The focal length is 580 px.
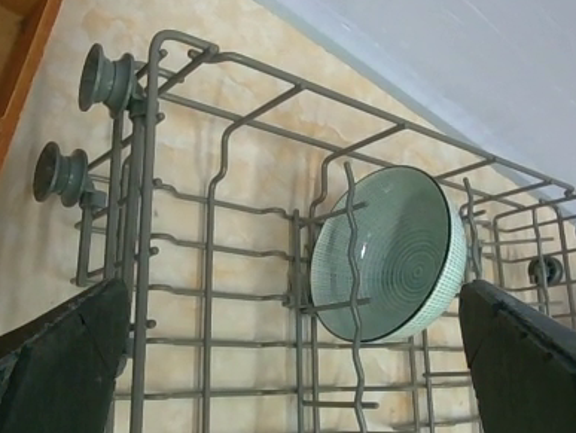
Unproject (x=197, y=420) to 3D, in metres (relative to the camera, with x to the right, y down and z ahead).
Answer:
(-0.052, 0.116, 0.330)

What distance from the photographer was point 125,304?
15.1cm

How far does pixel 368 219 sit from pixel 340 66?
0.154 m

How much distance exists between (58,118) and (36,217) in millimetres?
58

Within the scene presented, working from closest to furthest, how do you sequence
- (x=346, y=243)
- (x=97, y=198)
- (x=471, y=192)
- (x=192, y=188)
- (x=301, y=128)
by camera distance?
1. (x=97, y=198)
2. (x=192, y=188)
3. (x=346, y=243)
4. (x=301, y=128)
5. (x=471, y=192)

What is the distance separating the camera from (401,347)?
44.7 centimetres

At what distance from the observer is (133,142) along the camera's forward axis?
0.831 ft

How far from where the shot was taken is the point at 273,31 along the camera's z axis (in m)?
0.438

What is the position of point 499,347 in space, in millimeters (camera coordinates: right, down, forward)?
(43, 27, 119)

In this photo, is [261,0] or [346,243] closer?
[346,243]

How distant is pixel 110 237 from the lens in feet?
0.857

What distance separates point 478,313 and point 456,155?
1.486 feet

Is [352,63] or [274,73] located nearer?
[274,73]

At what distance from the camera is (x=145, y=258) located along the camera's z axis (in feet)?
0.756

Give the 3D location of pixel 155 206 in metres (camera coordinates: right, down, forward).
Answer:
(-0.078, -0.006, 0.344)

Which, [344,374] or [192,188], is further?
[344,374]

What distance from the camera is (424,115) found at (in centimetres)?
54.9

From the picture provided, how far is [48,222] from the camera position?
30.2 cm

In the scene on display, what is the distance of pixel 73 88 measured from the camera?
0.327 m

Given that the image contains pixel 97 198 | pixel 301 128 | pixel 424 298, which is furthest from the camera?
pixel 301 128

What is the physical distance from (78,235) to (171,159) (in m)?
0.077

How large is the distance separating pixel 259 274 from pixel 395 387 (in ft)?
0.469

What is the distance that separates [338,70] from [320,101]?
0.133 feet
